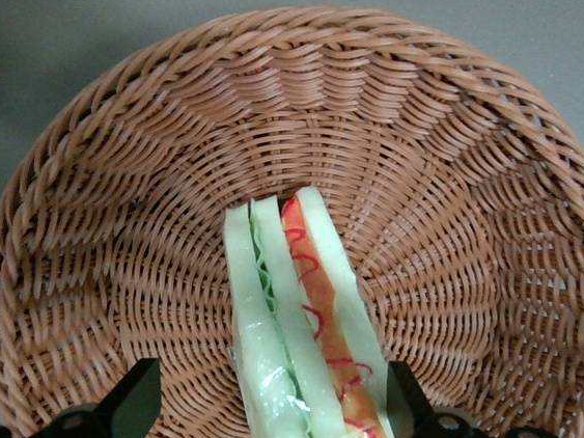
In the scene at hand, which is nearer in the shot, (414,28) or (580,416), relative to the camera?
(414,28)

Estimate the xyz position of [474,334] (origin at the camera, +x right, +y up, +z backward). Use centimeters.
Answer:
(10.4, -6.6, -22.6)

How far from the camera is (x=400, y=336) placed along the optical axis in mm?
224

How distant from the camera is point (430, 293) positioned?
0.22 metres

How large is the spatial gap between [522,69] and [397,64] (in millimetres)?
94

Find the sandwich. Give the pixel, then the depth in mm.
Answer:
(296, 323), 156 mm

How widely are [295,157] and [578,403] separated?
18.4 centimetres

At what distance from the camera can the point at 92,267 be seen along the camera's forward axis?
0.700ft

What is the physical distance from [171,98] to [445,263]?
0.520 ft

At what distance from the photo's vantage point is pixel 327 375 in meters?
0.15

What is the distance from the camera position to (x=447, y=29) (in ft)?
0.67

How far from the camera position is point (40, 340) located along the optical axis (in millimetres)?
198

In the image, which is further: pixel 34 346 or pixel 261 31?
pixel 34 346

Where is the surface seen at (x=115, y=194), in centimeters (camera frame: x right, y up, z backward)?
(-8.6, 1.2, -20.1)

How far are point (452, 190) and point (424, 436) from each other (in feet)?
0.46

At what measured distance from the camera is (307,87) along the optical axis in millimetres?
184

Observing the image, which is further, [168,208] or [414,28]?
[168,208]

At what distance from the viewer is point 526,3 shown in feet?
0.66
